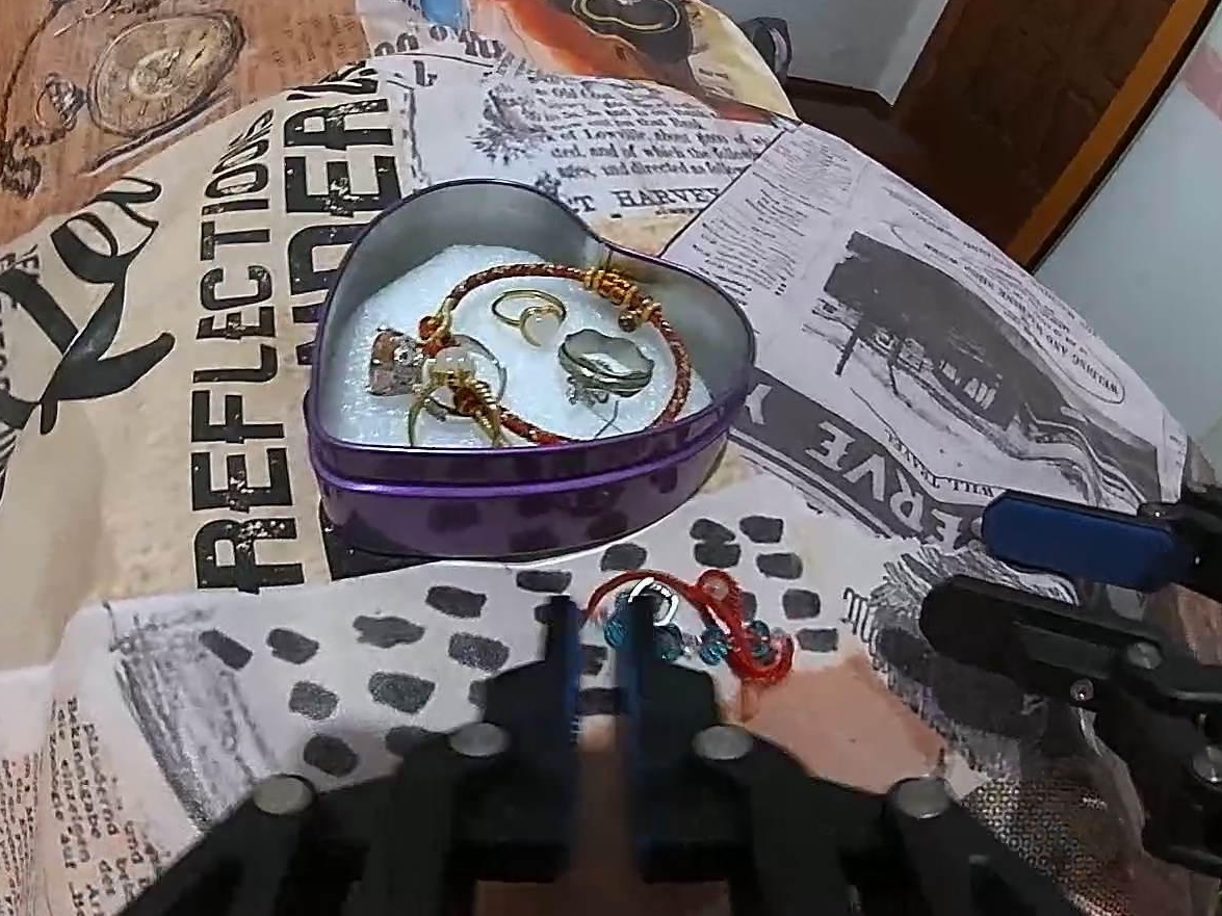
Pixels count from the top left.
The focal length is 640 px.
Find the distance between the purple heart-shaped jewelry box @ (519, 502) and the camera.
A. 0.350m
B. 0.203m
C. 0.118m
C
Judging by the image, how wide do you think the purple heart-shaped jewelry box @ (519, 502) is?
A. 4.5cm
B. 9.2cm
B
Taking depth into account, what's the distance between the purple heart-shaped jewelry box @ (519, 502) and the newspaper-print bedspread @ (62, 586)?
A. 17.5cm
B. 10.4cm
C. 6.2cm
B
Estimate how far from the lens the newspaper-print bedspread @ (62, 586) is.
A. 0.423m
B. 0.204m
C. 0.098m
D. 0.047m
C
